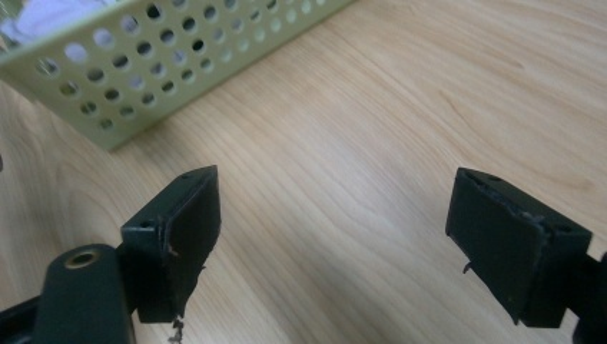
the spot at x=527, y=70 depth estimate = 0.213 m.
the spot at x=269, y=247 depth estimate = 0.166 m.
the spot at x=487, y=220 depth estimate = 0.082 m.
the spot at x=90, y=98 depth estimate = 0.175 m.
